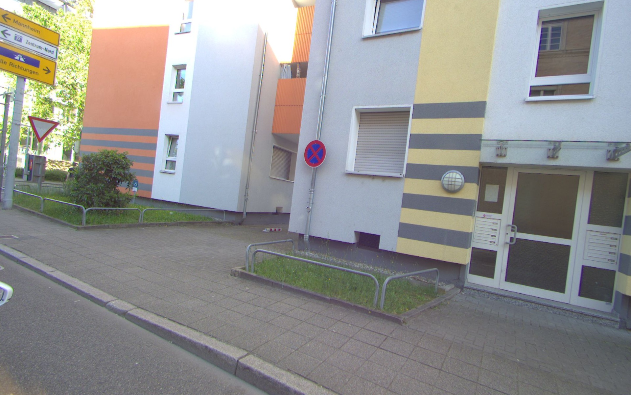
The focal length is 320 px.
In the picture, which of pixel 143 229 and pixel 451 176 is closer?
pixel 451 176

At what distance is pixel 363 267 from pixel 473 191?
97.4 inches

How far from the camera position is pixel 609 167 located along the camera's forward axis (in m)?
4.85

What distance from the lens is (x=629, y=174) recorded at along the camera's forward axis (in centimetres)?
503

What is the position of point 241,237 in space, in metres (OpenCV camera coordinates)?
(-2.22, 0.87, 9.53)

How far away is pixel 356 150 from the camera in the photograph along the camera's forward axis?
7148 millimetres

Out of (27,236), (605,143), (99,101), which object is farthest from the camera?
(99,101)

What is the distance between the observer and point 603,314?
501cm

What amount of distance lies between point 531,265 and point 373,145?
3590mm

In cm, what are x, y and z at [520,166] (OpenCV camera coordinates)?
(357, -67, 569)

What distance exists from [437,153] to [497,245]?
1.91 m

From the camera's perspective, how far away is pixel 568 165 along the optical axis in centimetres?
509

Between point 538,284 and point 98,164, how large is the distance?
1066 cm

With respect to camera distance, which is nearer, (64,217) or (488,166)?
(488,166)

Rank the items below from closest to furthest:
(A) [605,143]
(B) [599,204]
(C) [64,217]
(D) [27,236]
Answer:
(A) [605,143]
(B) [599,204]
(D) [27,236]
(C) [64,217]

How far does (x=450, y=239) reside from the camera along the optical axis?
5816mm

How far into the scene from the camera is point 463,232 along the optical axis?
5.75 metres

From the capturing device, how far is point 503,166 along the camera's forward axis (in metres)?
5.82

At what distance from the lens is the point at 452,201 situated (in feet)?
19.2

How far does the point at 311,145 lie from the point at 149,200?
32.9ft

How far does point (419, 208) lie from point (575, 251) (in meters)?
2.51

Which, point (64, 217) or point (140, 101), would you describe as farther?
point (140, 101)

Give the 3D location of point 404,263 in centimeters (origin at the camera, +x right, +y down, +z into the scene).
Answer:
(173, 108, 638)
